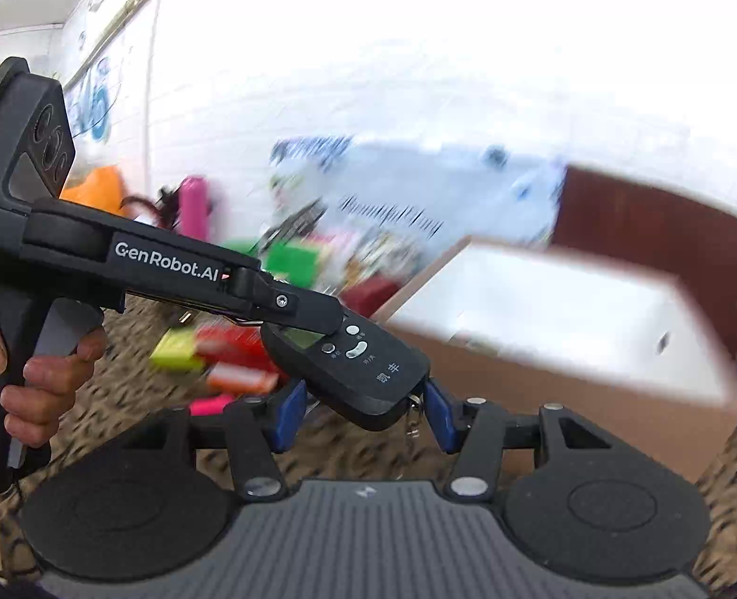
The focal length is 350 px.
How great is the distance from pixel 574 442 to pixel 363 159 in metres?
0.49

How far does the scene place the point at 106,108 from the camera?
2.787ft

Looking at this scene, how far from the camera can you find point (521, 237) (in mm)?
418

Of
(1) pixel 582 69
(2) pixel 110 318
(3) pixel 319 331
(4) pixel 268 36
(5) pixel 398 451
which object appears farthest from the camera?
(4) pixel 268 36

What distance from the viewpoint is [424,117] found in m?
0.45

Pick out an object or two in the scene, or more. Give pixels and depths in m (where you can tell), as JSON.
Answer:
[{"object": "pink marker", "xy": [211, 405]}, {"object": "yellow-green carton", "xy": [176, 349], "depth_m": 0.356}]

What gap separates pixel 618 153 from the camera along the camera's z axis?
0.34 meters

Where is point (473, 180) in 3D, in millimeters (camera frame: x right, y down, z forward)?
(137, -156, 427)

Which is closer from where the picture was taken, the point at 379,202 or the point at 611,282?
the point at 611,282

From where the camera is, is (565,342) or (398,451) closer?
(398,451)

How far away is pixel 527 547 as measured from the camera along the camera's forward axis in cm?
4.0

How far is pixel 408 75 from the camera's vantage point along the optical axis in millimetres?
439

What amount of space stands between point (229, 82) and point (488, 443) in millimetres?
774

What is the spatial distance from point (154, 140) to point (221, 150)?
0.32m

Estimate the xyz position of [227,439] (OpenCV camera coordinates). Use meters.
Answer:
(-0.032, 0.032, 0.071)

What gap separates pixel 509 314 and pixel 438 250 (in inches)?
5.27

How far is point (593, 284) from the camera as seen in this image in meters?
0.38

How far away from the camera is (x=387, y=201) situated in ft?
1.64
